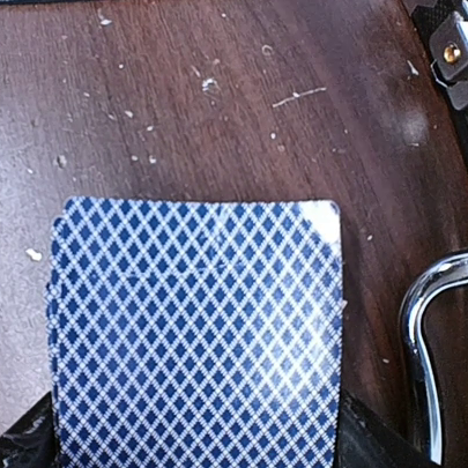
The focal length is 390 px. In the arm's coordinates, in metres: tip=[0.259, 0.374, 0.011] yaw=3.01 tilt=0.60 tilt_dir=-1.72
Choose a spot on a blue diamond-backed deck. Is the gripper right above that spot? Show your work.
Blue diamond-backed deck: pixel (194, 327)
Where the gripper would land: (197, 413)
Offset right in the picture ≈ 0.000 m
Offset up in the picture ≈ 0.025 m
Picture right, in the arm's axes = (cos(yaw), sin(yaw)) = (cos(3.01), sin(3.01)) = (-0.991, 0.131)
Picture up, in the arm's axes = (-sin(yaw), cos(yaw)) = (-0.131, -0.991)
Move = offset right · picture right + offset up · picture up = 0.000 · (-0.991, 0.131) + 0.025 · (-0.131, -0.991) = (-0.003, -0.025) m
Goal = tip + move = (0.259, 0.374) + (-0.003, -0.025) = (0.256, 0.349) m
Distance to move = √((-0.003)² + (-0.025)²) = 0.025 m
Lined up (within 0.02 m)? 0.025 ≥ 0.02, so no
